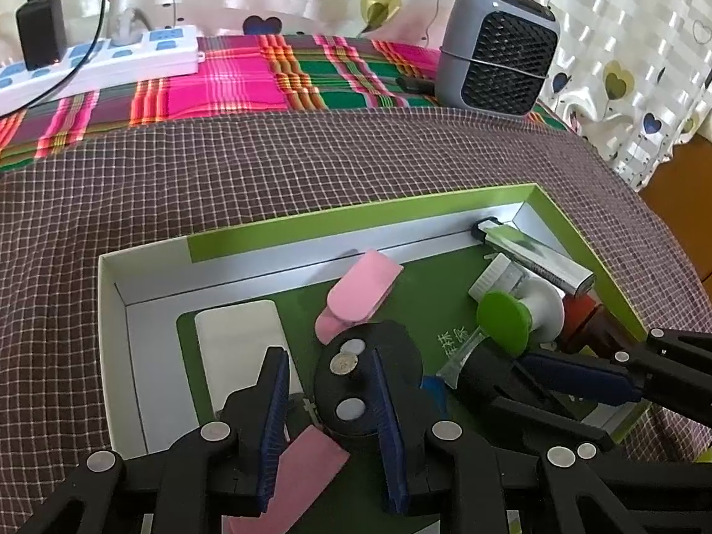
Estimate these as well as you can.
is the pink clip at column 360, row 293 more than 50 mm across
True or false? False
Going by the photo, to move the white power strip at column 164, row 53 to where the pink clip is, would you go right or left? right
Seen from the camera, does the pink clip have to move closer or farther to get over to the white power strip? farther
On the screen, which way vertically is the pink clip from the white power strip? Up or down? down
